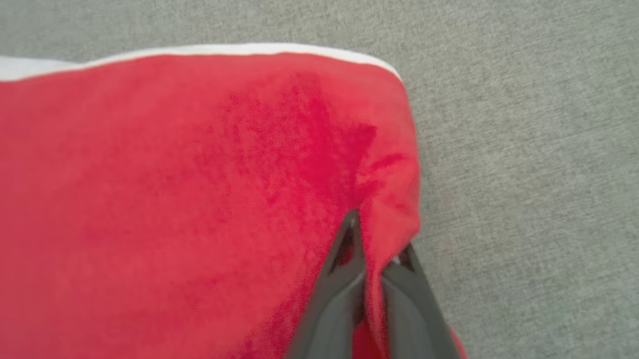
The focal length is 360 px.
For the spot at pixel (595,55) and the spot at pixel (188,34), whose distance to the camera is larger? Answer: Looks like the spot at pixel (188,34).
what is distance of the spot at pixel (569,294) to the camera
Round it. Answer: The spot at pixel (569,294) sits about 12 cm away.
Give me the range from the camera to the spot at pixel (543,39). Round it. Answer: Around 15 cm.
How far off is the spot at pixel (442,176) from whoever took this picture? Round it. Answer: 14 cm, roughly.
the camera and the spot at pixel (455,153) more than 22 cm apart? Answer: no
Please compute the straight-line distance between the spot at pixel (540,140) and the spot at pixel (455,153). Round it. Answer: About 4 cm apart.
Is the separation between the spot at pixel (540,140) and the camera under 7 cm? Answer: no
